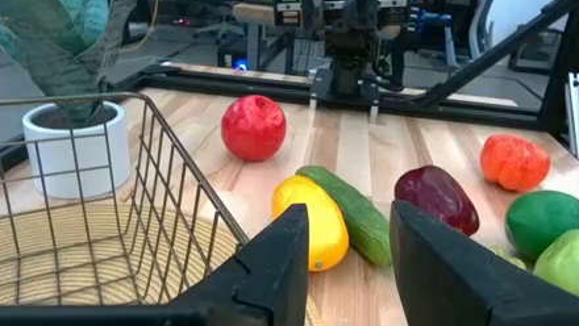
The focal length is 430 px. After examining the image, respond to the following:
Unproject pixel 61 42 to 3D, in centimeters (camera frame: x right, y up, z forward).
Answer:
(-21.1, 11.2, 39.9)

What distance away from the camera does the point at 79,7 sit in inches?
16.95

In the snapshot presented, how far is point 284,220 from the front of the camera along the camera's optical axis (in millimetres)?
93

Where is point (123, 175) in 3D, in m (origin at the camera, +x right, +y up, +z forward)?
(-0.178, -0.013, 0.465)

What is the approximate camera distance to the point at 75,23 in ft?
1.383

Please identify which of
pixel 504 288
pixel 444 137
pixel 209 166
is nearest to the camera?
pixel 504 288

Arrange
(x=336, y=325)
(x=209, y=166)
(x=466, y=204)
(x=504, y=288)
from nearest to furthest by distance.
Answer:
(x=504, y=288)
(x=336, y=325)
(x=466, y=204)
(x=209, y=166)

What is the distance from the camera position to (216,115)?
65.7 cm

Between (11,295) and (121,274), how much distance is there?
2.85 inches

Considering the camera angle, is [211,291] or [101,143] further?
[101,143]

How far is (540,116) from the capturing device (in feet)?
2.350

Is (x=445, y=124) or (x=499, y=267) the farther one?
(x=445, y=124)

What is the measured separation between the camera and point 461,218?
1.209 feet

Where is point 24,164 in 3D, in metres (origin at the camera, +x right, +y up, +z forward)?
(-0.296, -0.002, 0.487)

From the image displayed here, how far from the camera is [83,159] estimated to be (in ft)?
1.435

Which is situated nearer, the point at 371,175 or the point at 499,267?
the point at 499,267

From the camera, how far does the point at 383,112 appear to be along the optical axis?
0.734 m

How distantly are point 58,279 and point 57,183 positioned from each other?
14.0cm

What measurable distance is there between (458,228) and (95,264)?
30.3 centimetres

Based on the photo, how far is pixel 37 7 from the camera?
368mm

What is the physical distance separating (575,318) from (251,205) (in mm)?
398

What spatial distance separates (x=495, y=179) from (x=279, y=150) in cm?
27.1
